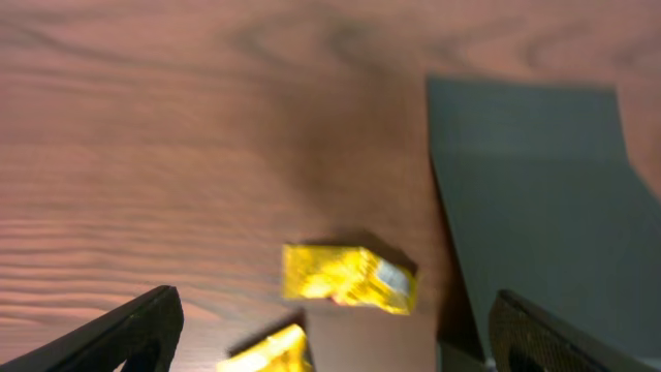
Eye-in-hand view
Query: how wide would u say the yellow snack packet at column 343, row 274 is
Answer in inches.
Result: around 1.9 inches
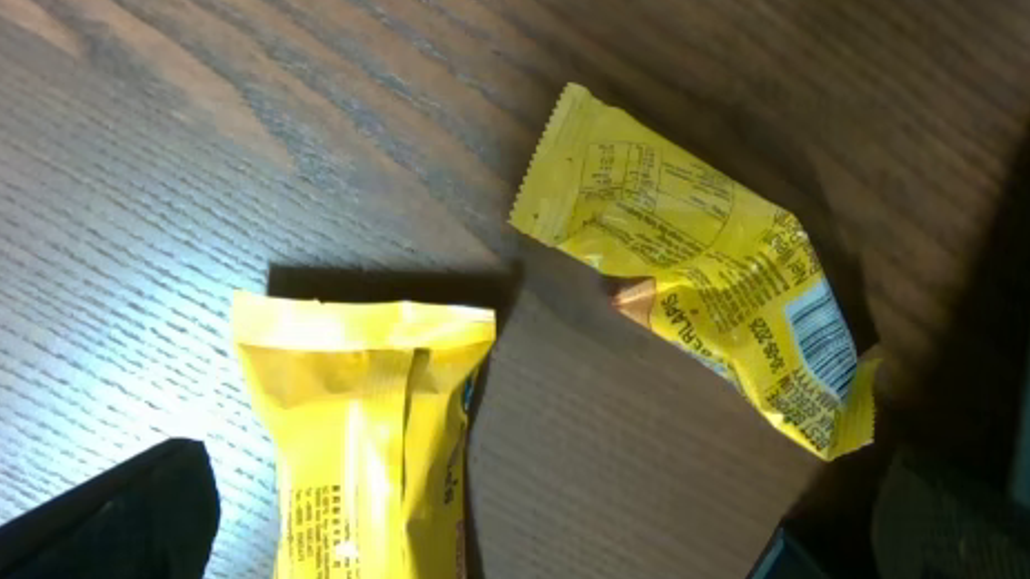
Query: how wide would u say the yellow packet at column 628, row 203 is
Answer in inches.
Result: around 1.6 inches
